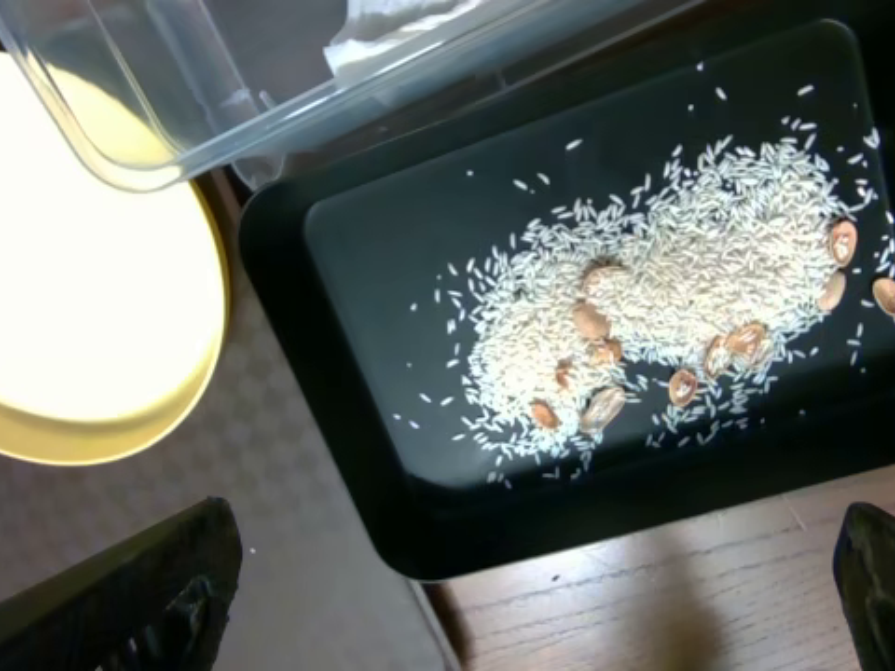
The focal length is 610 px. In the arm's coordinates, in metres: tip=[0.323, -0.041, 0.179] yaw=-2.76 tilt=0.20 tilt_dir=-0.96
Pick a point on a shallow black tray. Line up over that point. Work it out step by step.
Shallow black tray: at (358, 230)
Spot straight below the gripper: (551, 313)
Gap right in the picture ~ -0.087 m
Gap up in the picture ~ 0.037 m
Picture right, in the arm's axes = (cos(yaw), sin(yaw)) = (cos(-2.76), sin(-2.76)) = (-0.928, -0.372)
Picture up, in the arm's axes = (-sin(yaw), cos(yaw)) = (0.372, -0.928)
Move = gap right * picture right + gap up * picture up = -0.087 * (-0.928, -0.372) + 0.037 * (0.372, -0.928) = (0.095, -0.002) m
New position = tip + move = (0.323, -0.041) + (0.095, -0.002) = (0.418, -0.043) m
Distance to move = sqrt(0.095**2 + (-0.002)**2) = 0.095 m
Already lined up (within 0.02 m)? 0.095 >= 0.02, so no
